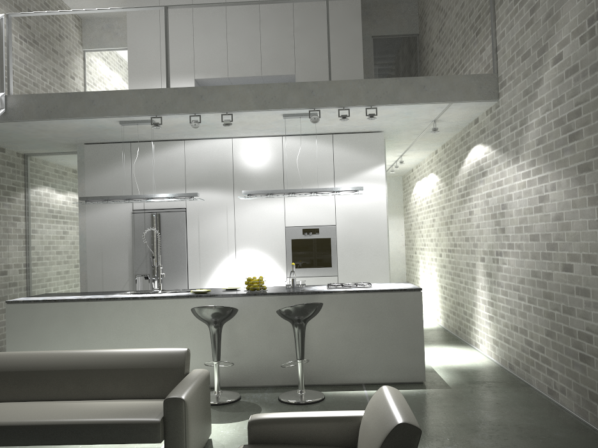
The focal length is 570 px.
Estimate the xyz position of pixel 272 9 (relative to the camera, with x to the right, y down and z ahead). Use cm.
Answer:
(-47, -381, 1011)

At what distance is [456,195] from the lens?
8331 millimetres

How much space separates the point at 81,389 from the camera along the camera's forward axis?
419 centimetres

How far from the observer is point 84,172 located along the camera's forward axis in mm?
7954

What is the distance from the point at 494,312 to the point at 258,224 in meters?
3.25

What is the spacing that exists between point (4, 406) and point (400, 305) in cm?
368

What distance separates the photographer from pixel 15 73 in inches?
333

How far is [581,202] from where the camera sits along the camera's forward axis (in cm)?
443

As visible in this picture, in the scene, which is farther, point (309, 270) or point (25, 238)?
point (25, 238)

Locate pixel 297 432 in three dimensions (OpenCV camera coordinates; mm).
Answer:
(-7, 1124, 3054)

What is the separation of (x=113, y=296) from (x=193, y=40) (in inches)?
227

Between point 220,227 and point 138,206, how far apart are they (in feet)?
3.90

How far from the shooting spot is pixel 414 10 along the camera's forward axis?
1083cm

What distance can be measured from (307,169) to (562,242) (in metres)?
3.82

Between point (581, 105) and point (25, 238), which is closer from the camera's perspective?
point (581, 105)

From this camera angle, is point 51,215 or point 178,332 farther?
point 51,215

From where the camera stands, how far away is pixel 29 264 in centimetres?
860

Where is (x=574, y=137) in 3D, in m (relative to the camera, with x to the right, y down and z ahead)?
(2.18, -0.68, 4.51)

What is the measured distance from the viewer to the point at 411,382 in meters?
5.86

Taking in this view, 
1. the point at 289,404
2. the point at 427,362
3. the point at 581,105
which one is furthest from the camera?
the point at 427,362

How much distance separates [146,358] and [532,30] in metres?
4.47

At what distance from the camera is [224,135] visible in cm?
775

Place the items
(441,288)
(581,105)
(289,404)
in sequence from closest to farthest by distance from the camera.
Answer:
1. (581,105)
2. (289,404)
3. (441,288)
